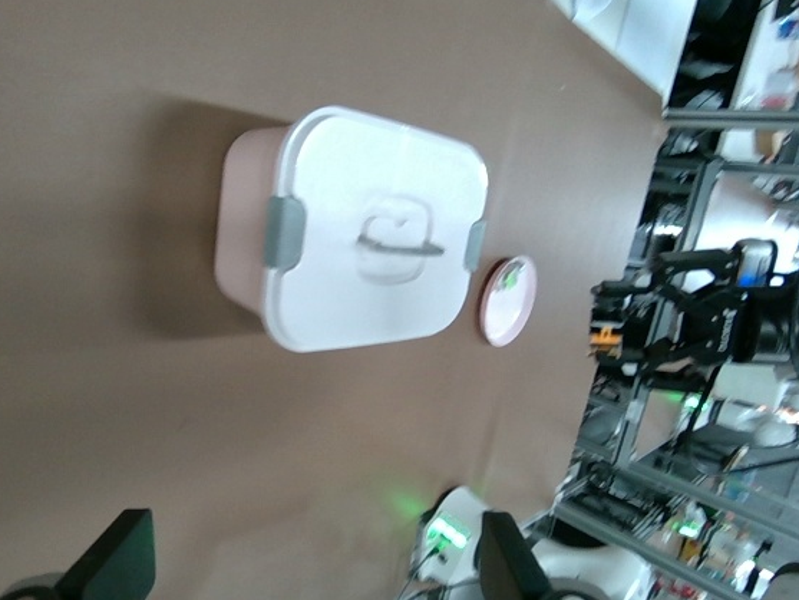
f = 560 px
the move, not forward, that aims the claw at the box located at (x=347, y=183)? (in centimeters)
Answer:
0.6 centimeters right, 17.3 centimeters up
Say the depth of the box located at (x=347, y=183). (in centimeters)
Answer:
54.1 centimeters
